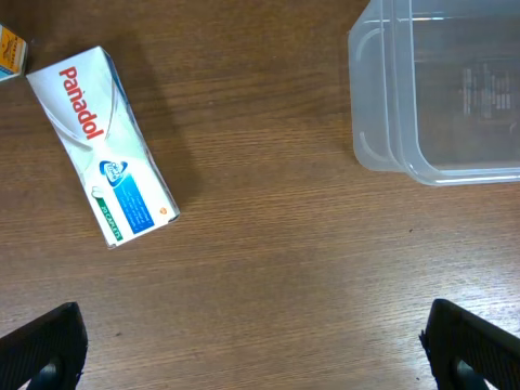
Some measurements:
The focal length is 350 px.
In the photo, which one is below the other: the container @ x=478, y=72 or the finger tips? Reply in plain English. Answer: In the photo, the finger tips are below the container @ x=478, y=72.
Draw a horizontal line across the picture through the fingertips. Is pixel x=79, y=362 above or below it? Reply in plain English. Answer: In the picture, pixel x=79, y=362 is below the fingertips.
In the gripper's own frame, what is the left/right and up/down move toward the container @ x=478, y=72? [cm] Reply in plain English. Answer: The gripper should go 17.3 centimetres to the right and 3.9 centimetres up.
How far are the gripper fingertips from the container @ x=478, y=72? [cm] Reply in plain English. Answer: That's about 28.4 centimetres.
